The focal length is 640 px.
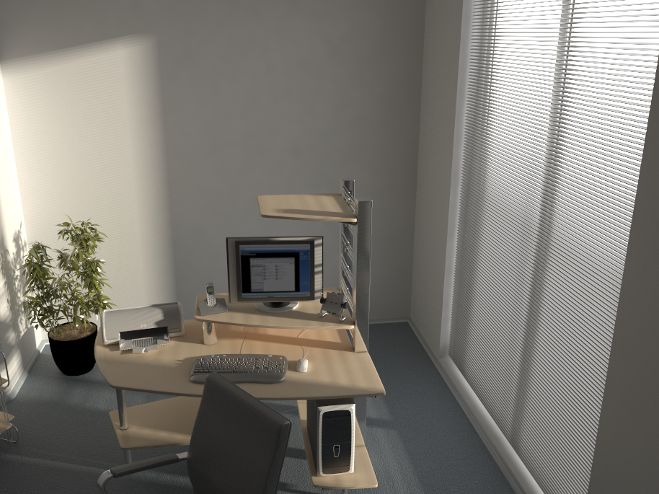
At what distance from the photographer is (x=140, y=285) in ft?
16.6

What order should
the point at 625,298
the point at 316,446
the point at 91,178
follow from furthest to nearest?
the point at 91,178 > the point at 316,446 > the point at 625,298

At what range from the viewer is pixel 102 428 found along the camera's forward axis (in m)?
4.01

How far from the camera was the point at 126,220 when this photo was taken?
489 centimetres

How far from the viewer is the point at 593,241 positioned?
9.02 ft

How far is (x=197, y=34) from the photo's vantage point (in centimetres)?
455

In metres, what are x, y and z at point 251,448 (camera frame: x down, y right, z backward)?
(0.73, -0.28, -2.33)

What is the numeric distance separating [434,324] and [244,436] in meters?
2.71

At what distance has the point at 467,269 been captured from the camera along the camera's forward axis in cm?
426

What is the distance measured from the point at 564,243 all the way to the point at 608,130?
0.60 meters

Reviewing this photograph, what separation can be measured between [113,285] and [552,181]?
345 cm

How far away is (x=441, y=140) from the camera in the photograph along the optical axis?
177 inches

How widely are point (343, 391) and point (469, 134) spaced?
2014 mm

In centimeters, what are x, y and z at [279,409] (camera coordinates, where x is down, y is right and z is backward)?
(107, -33, -420)

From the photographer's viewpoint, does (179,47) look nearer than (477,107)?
No

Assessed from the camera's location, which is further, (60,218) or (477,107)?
(60,218)

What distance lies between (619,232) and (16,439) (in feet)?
11.7

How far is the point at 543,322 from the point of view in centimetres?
324

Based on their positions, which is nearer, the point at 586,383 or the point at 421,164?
the point at 586,383

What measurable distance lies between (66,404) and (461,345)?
106 inches

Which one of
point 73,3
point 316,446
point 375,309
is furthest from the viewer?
point 375,309

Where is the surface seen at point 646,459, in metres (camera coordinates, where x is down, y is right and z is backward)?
(0.79, 1.17, -2.34)

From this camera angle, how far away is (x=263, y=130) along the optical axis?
4.83 meters
